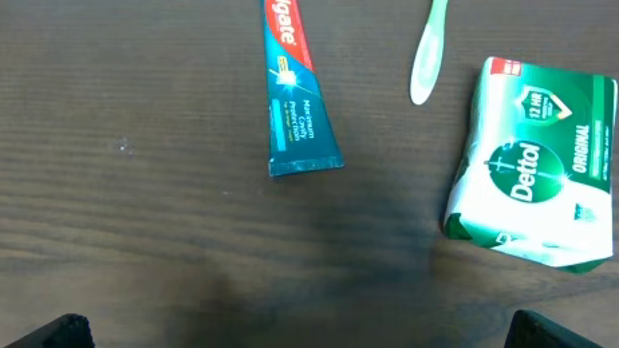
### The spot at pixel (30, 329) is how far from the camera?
17.4 centimetres

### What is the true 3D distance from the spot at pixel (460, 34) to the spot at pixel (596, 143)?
10.1 centimetres

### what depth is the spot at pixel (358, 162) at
20.8 centimetres

